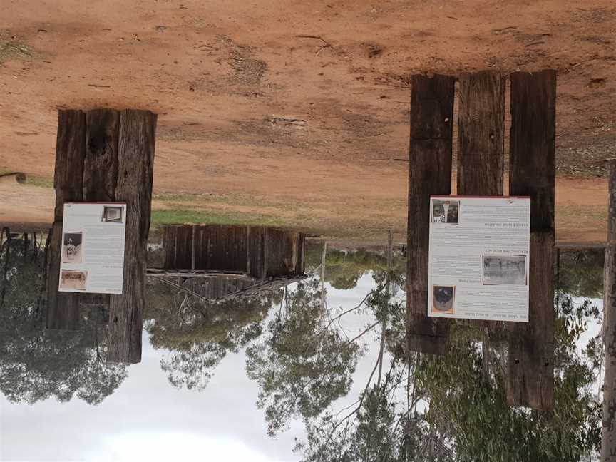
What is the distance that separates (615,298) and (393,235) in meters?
10.5

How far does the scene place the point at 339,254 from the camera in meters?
23.2

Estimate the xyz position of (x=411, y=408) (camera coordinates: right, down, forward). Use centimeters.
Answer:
(247, 427, 1578)

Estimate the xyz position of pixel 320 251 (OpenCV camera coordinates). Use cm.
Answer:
(45, 73, 2356)

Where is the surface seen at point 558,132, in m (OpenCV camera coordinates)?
(2.01, -0.79, 5.27)

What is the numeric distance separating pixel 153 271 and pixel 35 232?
5435mm

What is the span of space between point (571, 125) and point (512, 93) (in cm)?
134

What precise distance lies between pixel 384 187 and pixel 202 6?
5.02 meters

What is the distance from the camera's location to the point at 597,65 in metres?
3.94

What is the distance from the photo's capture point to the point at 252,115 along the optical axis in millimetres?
5164

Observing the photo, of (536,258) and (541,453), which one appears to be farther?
(541,453)

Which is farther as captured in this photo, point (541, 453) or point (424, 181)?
point (541, 453)

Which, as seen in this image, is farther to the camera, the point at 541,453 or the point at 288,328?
the point at 288,328

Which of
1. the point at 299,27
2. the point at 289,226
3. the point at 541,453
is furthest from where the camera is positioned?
the point at 289,226

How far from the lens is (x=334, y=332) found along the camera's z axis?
2278 centimetres

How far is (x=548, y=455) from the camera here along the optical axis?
7.93 m

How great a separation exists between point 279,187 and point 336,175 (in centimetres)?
122

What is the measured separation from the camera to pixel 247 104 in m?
4.91

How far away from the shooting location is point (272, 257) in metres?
12.7

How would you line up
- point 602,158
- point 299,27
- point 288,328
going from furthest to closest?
point 288,328, point 602,158, point 299,27

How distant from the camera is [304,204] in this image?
1023cm

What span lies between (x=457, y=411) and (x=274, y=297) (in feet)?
59.0

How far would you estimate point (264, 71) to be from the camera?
4.25 meters
